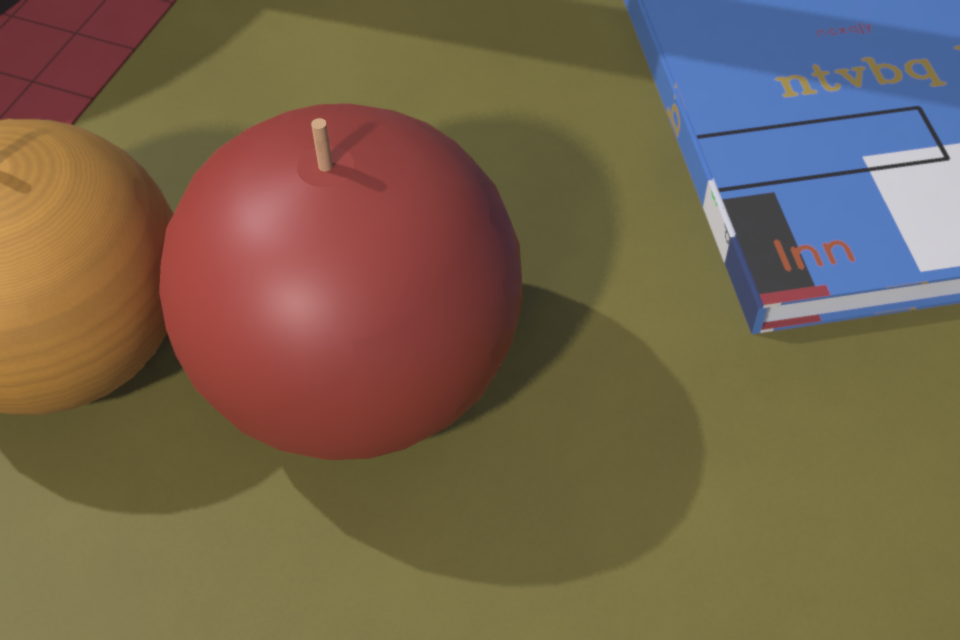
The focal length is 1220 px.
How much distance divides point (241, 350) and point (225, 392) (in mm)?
12

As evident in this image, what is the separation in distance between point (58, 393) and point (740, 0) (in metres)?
0.200

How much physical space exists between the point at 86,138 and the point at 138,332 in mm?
40

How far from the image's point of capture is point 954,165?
0.286 m

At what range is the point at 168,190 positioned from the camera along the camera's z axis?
0.979 feet

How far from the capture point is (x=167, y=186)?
299 mm

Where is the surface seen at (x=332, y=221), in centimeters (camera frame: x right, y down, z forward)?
(-2.5, -1.7, 20.7)

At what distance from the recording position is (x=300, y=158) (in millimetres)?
215

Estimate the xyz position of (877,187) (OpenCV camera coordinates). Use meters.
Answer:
(0.092, -0.031, 0.282)

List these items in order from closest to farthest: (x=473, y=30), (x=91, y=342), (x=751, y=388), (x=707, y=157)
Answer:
1. (x=91, y=342)
2. (x=751, y=388)
3. (x=707, y=157)
4. (x=473, y=30)

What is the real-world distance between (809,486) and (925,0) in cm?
14.9

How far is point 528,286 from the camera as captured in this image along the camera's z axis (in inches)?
10.98

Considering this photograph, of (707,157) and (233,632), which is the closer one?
(233,632)

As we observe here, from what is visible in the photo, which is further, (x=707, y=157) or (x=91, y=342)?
(x=707, y=157)

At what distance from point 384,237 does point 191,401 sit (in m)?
0.077

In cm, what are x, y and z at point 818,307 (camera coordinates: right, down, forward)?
(7.5, -0.3, 27.0)

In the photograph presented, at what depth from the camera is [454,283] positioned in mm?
212

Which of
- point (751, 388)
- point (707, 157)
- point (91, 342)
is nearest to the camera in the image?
point (91, 342)

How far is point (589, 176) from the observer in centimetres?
30.0

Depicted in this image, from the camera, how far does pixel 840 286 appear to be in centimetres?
26.5

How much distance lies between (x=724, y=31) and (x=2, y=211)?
0.608 ft

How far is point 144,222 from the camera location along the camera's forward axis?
0.236 meters

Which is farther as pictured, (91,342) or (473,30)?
(473,30)
